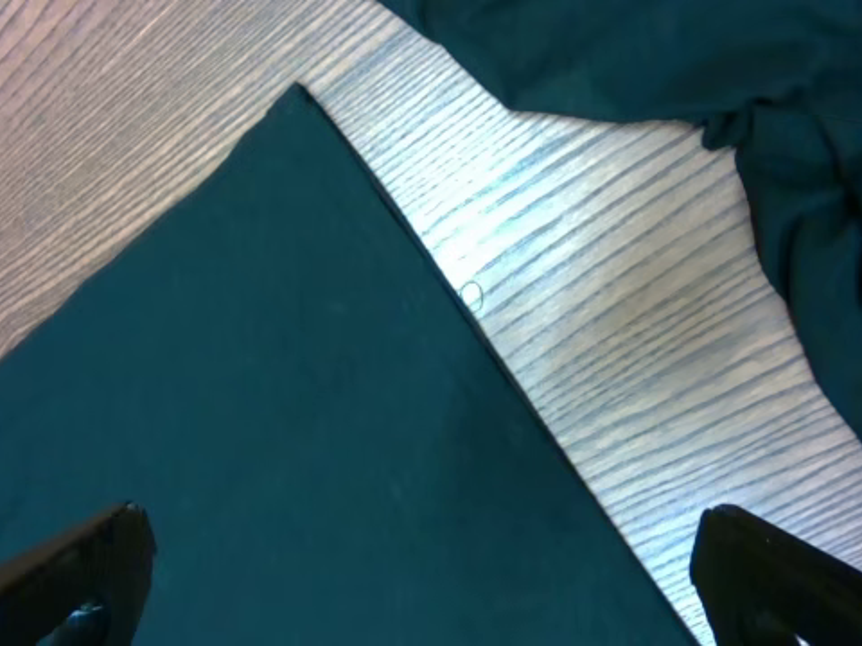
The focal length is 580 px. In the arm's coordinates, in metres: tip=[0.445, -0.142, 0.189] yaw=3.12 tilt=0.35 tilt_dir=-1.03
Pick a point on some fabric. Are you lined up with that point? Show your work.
Fabric: pixel (844, 88)
Where the gripper would land: (499, 341)
Offset right in the image ≈ 0.131 m
Offset up in the image ≈ 0.107 m
Image right, in the arm's axes = (cos(yaw), sin(yaw)) = (cos(3.12), sin(3.12)) = (-1.000, 0.022)
Image up, in the arm's axes = (-sin(yaw), cos(yaw)) = (-0.022, -1.000)
Move = offset right × image right + offset up × image up = 0.131 × (-1.000, 0.022) + 0.107 × (-0.022, -1.000) = (-0.133, -0.104) m
Target = tip + move = (0.445, -0.142) + (-0.133, -0.104) = (0.312, -0.246) m
Length of the move = √((-0.133)² + (-0.104)²) = 0.169 m
Lined up (within 0.02 m)? 0.169 ≥ 0.02, so no
